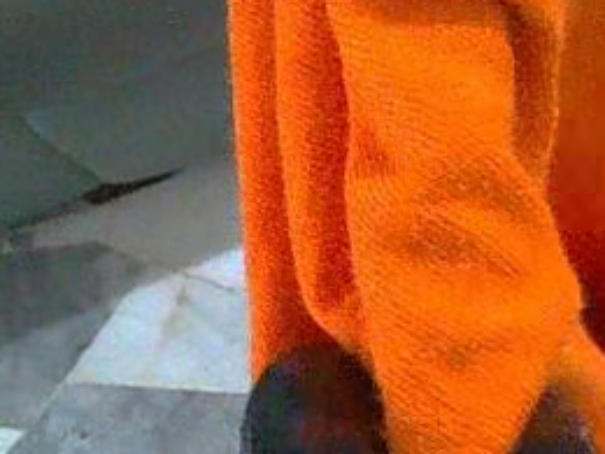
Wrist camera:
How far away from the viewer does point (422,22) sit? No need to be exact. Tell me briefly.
Along the camera's viewing axis, point (422,22) is 0.07 m out.
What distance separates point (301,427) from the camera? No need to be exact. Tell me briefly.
The image puts point (301,427) at a depth of 0.07 m.
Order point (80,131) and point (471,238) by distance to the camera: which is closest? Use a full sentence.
In this photo, of point (80,131) and point (471,238), the one closer to the camera is point (471,238).
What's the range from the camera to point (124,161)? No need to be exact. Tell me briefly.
Point (124,161) appears at a camera distance of 1.01 m.
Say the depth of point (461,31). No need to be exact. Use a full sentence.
The distance between the camera and point (461,31) comes out to 0.07 m.
